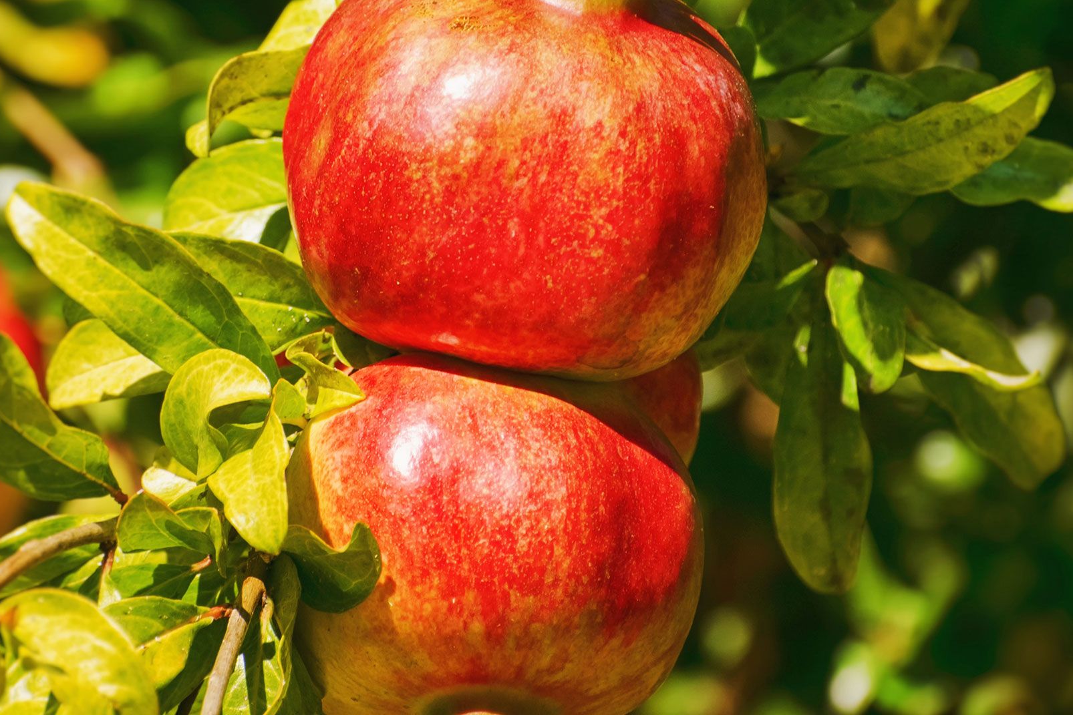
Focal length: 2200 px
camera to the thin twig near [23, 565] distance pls approximately 37.8 cm
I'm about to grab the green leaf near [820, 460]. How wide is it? approximately 2.0 cm
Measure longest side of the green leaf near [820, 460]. approximately 5.7 cm
